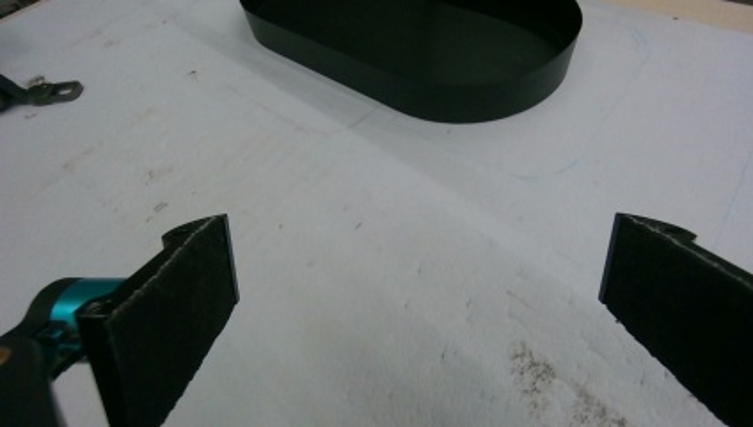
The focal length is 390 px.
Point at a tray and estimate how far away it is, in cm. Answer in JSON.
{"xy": [459, 61], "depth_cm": 28.5}
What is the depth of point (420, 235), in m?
0.203
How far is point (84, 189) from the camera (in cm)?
25.6
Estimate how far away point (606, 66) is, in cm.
26.3
